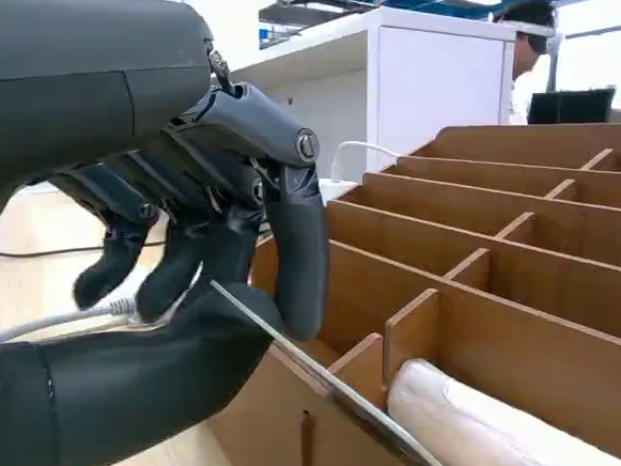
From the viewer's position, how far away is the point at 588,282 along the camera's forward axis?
5.08 inches

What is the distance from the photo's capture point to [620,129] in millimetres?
185

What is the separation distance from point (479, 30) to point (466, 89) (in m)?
0.057

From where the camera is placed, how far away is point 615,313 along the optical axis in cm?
12.4

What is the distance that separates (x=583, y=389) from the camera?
0.111 metres

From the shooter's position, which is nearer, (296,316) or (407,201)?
(296,316)

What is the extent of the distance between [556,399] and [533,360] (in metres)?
0.010

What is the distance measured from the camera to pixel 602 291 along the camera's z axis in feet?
0.414

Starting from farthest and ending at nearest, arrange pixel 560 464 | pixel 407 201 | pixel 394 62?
1. pixel 394 62
2. pixel 407 201
3. pixel 560 464

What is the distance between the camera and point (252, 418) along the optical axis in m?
0.161

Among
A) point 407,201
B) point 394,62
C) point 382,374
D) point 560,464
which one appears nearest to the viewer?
point 560,464

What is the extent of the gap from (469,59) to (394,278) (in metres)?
0.375

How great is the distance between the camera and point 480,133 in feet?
0.771

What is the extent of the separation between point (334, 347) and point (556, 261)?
0.324ft

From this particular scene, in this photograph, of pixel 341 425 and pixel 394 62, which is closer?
pixel 341 425

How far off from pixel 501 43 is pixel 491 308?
1.435ft

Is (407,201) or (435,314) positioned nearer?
(435,314)

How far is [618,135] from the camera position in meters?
0.186

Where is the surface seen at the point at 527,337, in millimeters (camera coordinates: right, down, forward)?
(56, 27, 122)

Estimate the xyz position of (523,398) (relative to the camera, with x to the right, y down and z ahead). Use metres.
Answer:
(0.057, 0.044, 0.125)

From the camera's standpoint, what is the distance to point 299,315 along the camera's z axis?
0.130 metres

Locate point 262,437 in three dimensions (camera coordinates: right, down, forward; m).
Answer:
(-0.017, 0.071, 0.157)

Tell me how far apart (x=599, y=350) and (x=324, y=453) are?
0.072 meters
